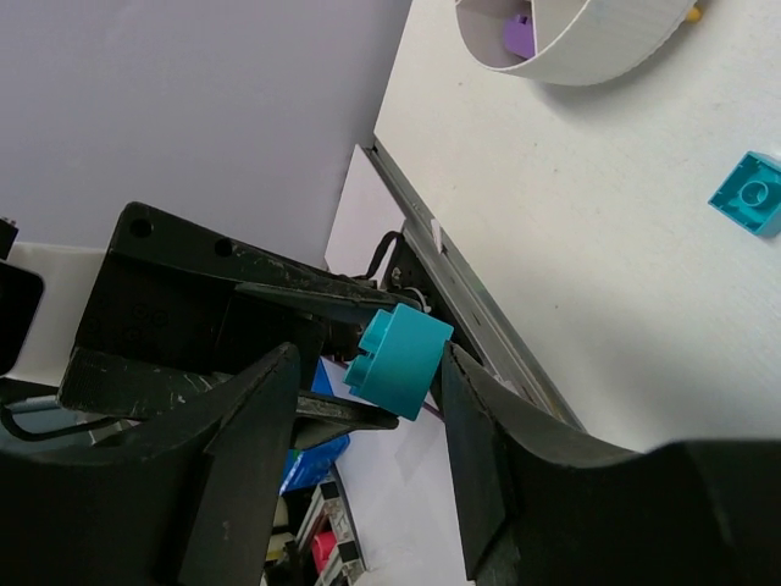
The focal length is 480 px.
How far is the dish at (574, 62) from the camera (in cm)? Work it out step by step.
Actual span ≈ 12.6 cm
Opposite edges: (464, 43), (664, 43)
Apparent span = 664 − 464 = 200 px
Distance from the camera = focal length × actual span / apparent span = 480 × 12.6 / 200 = 30.2 cm
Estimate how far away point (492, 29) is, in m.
0.346
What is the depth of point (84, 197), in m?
0.628
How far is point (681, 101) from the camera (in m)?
0.296
